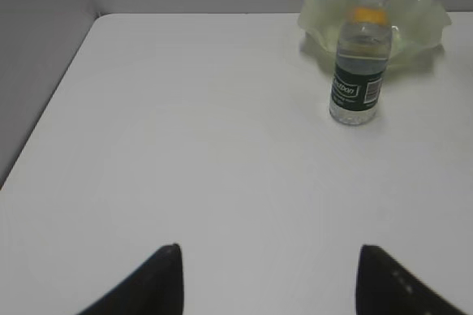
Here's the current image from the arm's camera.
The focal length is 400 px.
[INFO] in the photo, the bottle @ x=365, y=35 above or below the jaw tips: above
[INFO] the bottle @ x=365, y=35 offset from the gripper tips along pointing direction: 34 cm
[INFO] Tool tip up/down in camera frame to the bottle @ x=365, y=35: up
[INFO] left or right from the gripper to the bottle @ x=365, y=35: right
